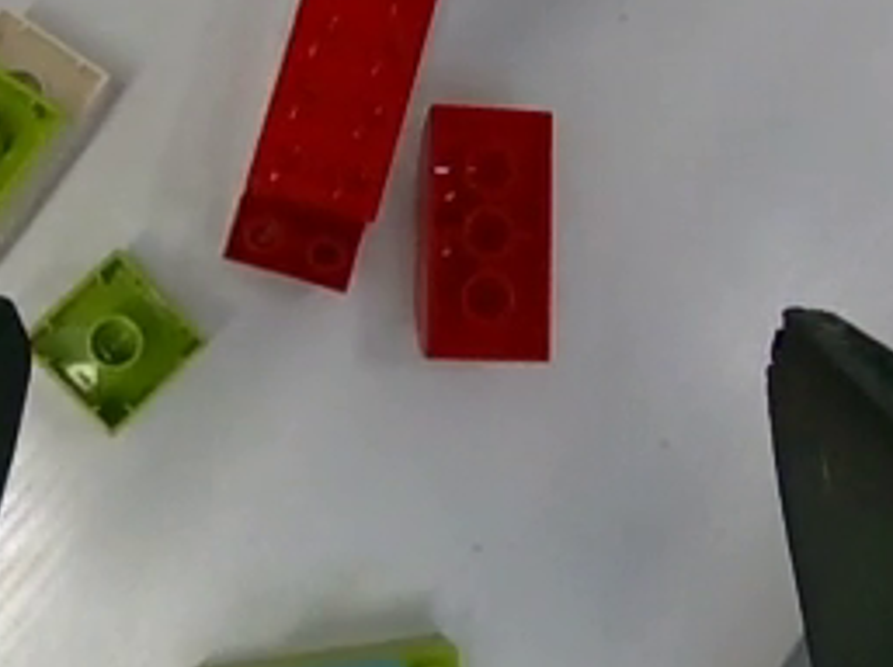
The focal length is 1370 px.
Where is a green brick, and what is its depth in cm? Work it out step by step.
Pixel: (112, 338)
Edges: (68, 386), (161, 293)
Apparent size = √((161 - 68)² + (386 - 293)²) = 132 px
Physical size ≈ 3.1 cm
Distance = focal length × physical size / apparent size = 1370 × 3.1 / 132 = 32.2 cm
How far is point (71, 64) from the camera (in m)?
0.330
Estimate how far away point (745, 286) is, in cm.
37.5
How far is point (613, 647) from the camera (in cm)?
35.3
